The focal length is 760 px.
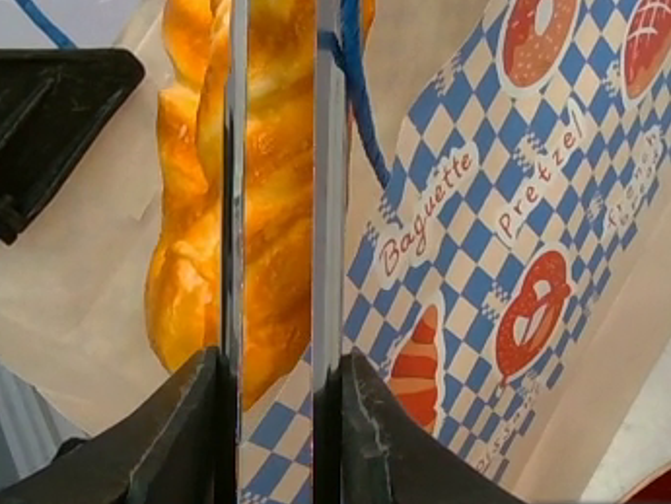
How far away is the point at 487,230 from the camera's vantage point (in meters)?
0.251

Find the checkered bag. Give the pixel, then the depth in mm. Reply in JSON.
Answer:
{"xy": [547, 199], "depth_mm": 269}

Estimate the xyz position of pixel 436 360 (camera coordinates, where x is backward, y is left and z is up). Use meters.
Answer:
(-0.245, -0.032, -0.035)

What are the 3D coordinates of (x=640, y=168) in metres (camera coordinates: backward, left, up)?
(-0.305, -0.121, 0.033)

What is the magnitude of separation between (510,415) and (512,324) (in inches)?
1.45

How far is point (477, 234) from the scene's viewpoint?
249 mm

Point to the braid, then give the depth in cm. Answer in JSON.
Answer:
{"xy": [201, 102], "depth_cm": 21.0}

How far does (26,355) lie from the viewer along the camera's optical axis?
27.2cm

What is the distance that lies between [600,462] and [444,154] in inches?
9.23

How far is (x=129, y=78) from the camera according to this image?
0.919 feet

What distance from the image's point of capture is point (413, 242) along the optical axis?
229 millimetres

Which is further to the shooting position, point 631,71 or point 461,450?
point 631,71

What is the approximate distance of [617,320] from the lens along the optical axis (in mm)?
331

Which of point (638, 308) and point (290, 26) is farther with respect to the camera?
point (638, 308)

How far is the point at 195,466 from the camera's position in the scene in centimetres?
10.5

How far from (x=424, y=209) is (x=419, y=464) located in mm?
146

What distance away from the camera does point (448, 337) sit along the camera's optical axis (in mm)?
247

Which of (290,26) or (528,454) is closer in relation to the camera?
(290,26)
